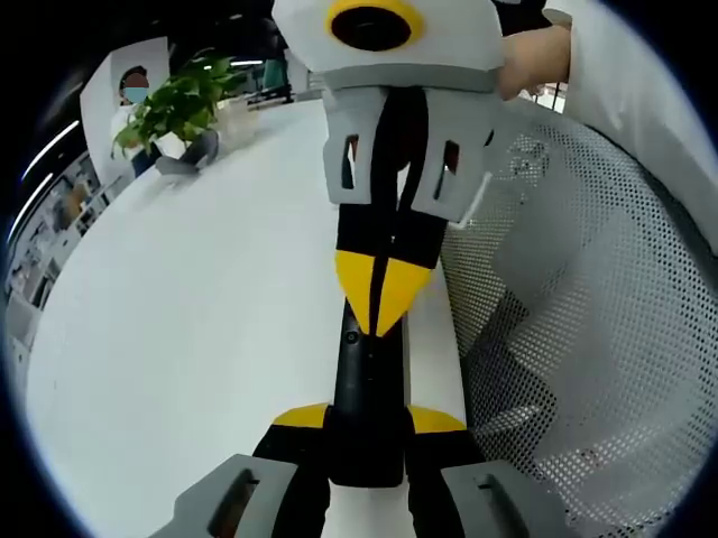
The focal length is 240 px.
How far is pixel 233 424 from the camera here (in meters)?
0.115

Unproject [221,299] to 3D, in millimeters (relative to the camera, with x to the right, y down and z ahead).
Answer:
(-129, 9, 175)

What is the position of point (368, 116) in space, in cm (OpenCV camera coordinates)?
(-0.1, -7.9, 8.7)

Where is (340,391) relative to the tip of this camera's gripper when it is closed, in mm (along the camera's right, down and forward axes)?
(-15, 8, 1)

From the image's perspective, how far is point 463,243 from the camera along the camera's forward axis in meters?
0.202

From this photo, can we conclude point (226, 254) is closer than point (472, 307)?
No

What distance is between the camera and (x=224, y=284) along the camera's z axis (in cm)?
18.6

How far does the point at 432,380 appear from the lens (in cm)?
13.7

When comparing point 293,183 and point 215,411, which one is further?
point 293,183

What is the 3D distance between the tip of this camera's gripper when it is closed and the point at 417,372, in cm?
3.6

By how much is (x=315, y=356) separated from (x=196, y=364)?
98 mm

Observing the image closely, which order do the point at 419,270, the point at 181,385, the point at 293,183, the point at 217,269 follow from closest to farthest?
1. the point at 419,270
2. the point at 181,385
3. the point at 217,269
4. the point at 293,183

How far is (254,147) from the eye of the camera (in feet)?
1.460

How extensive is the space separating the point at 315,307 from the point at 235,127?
1.843 feet

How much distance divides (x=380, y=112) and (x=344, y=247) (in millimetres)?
68

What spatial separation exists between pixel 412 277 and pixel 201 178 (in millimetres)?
500

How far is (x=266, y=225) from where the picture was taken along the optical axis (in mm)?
236

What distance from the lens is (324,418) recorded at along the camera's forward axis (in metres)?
0.086

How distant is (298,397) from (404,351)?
7.3 centimetres

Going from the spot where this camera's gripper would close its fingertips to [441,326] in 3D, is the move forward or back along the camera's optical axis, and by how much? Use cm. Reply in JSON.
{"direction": "forward", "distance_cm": 3.6}

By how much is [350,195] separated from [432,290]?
0.343 feet

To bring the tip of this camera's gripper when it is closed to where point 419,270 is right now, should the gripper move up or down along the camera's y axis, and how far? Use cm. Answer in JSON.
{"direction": "up", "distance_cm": 5.9}

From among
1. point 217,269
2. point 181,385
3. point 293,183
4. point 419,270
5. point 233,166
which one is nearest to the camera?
point 419,270

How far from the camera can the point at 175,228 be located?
252 millimetres

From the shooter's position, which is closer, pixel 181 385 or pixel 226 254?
pixel 181 385

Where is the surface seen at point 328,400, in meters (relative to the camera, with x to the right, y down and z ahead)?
(-0.026, 0.067, 0.130)

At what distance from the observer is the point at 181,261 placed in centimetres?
20.7
